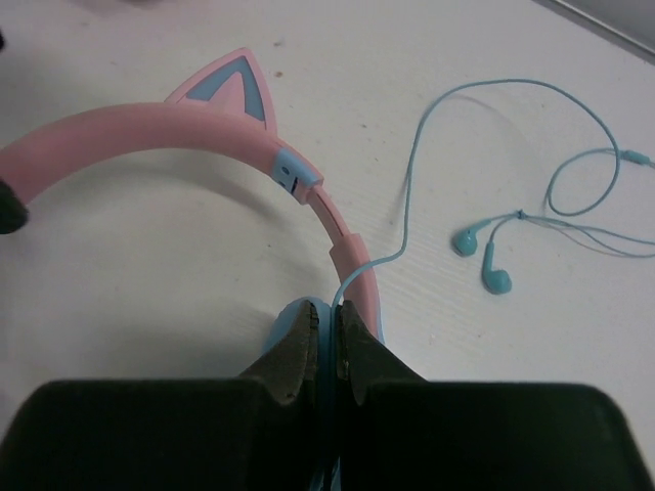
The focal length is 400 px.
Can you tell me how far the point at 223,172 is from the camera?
0.252 metres

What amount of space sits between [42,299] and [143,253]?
0.054 meters

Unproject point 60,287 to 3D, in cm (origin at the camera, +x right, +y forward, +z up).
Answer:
(-14.4, 21.1, -2.1)

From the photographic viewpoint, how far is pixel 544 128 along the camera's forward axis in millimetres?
327

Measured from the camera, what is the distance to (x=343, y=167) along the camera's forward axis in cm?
27.3

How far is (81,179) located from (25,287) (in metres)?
0.066

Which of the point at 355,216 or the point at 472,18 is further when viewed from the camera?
the point at 472,18

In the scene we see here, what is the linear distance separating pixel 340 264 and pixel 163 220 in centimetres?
10.8

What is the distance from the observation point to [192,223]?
23.8 cm

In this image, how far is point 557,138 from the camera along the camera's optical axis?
0.327m

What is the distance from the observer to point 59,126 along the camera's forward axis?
17.0 cm

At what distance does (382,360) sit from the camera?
0.296ft

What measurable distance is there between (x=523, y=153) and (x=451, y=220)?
0.305 ft

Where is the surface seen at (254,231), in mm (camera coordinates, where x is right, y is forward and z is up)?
(-47, 245, 10)

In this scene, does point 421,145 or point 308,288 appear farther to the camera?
point 421,145

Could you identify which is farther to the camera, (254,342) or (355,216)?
(355,216)

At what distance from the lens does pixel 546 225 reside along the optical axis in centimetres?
29.7

